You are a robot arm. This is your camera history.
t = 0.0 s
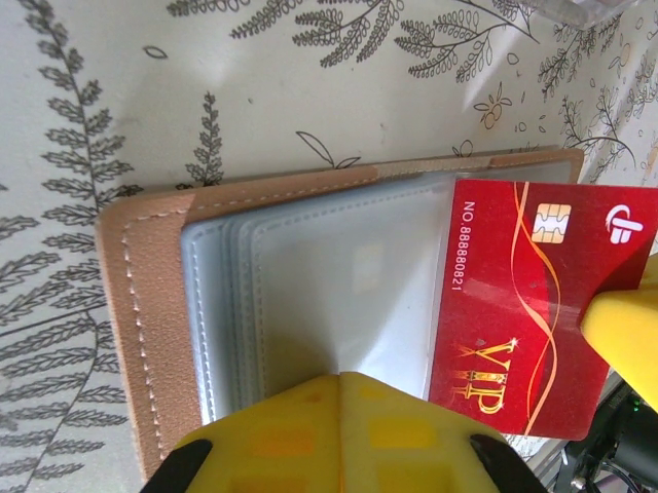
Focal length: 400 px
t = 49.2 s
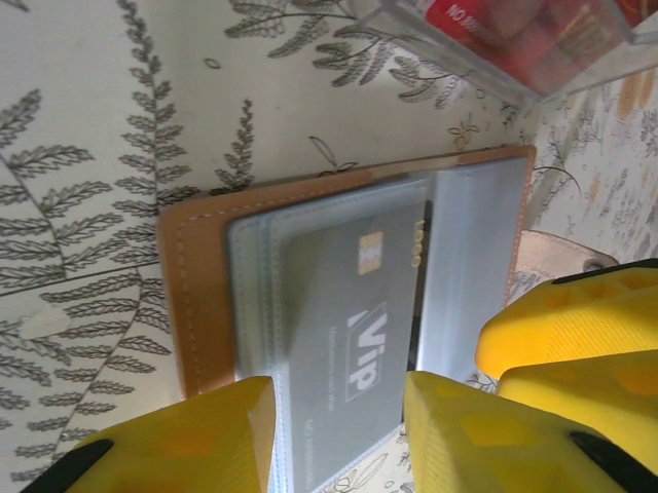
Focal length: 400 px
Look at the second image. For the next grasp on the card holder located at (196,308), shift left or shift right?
left
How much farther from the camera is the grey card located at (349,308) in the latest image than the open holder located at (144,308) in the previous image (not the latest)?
1.7 inches
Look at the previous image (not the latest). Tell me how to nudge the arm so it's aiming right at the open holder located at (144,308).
1.3 inches left, 1.3 inches up
